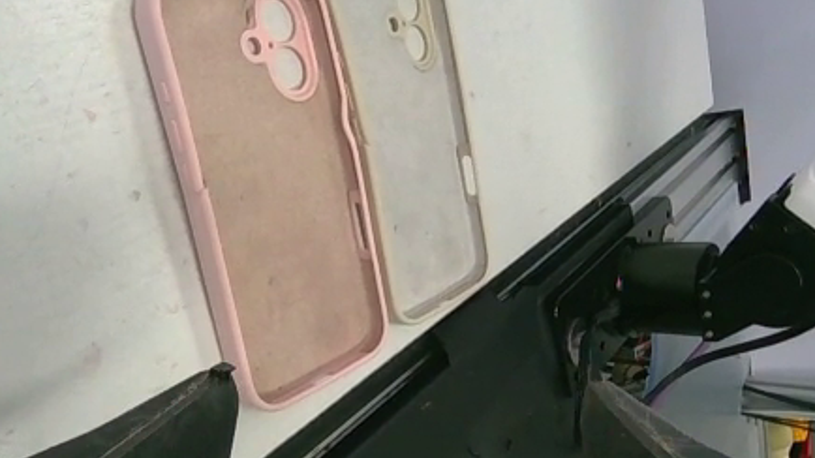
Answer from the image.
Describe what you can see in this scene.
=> Two phone cases, one pink and one pale grey-beige, lie side by side on a white, slightly marked tabletop. Past the edge of the table there is black robotic hardware with cables. Dark gripper fingers show at the bottom of the view.
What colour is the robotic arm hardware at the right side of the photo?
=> It is mostly black.
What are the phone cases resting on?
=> A white tabletop.
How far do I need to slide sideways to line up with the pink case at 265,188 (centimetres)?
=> Left 5.7 centimetres.
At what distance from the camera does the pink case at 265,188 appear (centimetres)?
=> Around 27.0 centimetres.
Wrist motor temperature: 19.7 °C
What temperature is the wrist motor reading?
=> The wrist motor is reading 19.7 °C.
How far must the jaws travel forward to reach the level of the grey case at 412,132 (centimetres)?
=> Around 19.2 centimetres.
